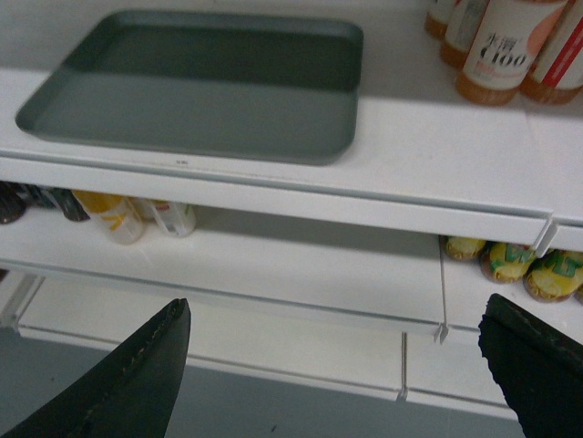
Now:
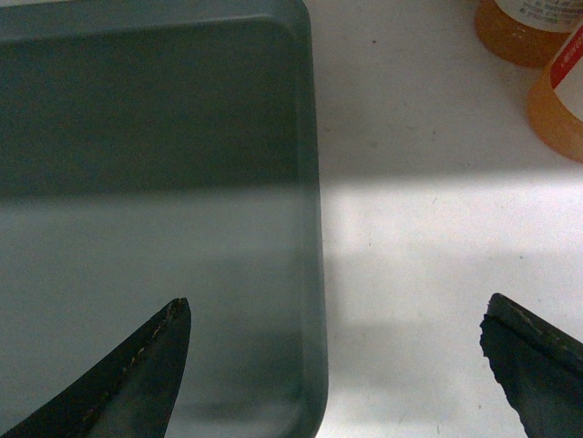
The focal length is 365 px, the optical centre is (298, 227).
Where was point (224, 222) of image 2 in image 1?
[315, 100]
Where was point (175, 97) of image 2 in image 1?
[295, 57]
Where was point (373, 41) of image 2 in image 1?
[392, 51]
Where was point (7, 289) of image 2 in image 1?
[215, 109]
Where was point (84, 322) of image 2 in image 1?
[250, 123]
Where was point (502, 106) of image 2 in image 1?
[445, 81]
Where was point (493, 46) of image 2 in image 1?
[446, 59]
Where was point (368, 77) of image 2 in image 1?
[387, 63]
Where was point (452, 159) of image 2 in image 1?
[419, 95]
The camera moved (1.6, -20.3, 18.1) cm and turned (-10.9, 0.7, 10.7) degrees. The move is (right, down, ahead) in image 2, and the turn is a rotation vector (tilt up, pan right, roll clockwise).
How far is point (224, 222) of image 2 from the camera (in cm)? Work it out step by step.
In image 1: (315, 100)
Lens distortion: small
Corrected for the turn = (315, 100) rotated by (10.9, -0.7, -10.7) degrees = (279, 15)
Shift in y = 15 - 222 = -207 px
Pixels from centre = 15 - 227 = -212 px
Depth = (focal length × move down - pixels from centre × move ahead) / shift = (365 × (-20.3) - (-212) × 18.1) / (-207) = (-7409.5 - (-3837.2)) / (-207) = -3572.3 / (-207) = 17.3 cm
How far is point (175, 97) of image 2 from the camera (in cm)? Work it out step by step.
In image 1: (295, 57)
Lens distortion: small
Corrected for the turn = (295, 57) rotated by (10.9, -0.7, -10.7) degrees = (248, -32)
Shift in y = -32 - 97 = -129 px
Pixels from centre = -32 - 227 = -259 px
Depth = (focal length × move down - pixels from centre × move ahead) / shift = (365 × (-20.3) - (-259) × 18.1) / (-129) = (-7409.5 - (-4687.9)) / (-129) = -2721.6 / (-129) = 21.1 cm
